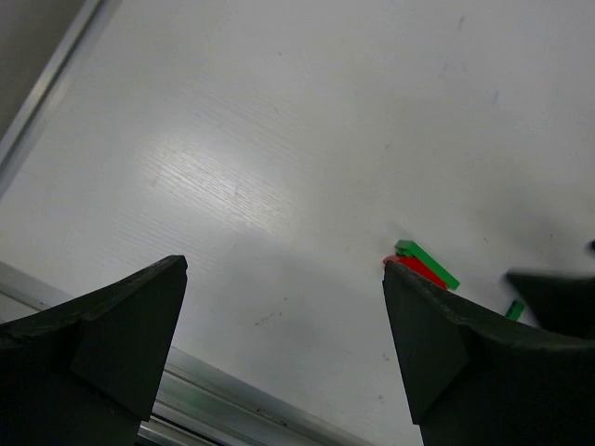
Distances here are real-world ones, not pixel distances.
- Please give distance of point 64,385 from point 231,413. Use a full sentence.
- A straight line from point 64,385 to point 231,413 would be 310mm long.
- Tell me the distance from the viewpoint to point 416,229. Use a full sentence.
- The depth at point 416,229 is 371mm.
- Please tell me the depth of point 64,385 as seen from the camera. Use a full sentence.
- From the lens, point 64,385 is about 73mm away.
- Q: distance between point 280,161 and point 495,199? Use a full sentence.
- The distance from point 280,161 to point 495,199 is 230mm.
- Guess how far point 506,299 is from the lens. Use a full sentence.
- The estimated depth of point 506,299 from the camera is 382mm.
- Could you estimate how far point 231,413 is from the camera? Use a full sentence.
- Point 231,413 is at a depth of 346mm.
